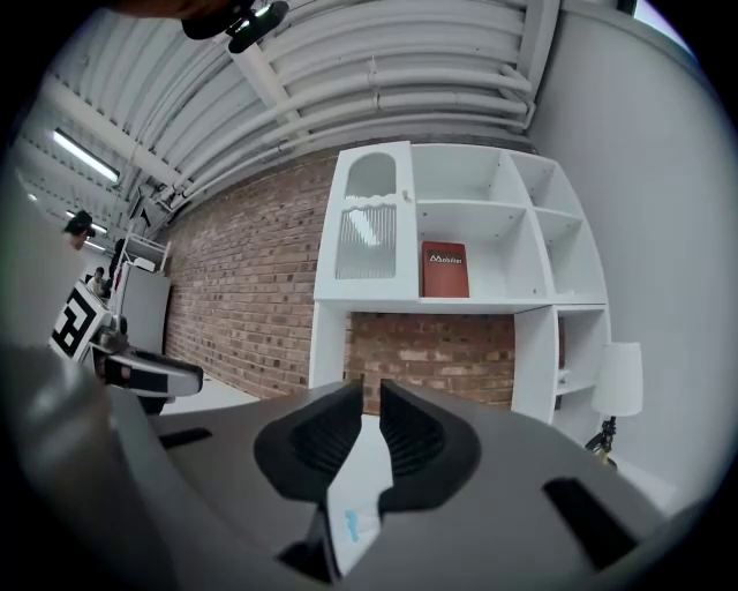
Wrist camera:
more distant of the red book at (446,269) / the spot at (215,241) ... The spot at (215,241).
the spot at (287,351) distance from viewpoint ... 845 mm.
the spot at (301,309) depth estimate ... 877 mm.
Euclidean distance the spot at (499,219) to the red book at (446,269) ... 278 mm.
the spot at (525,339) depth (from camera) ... 500 mm.
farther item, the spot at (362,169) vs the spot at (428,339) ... The spot at (428,339).
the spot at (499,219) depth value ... 529 mm.
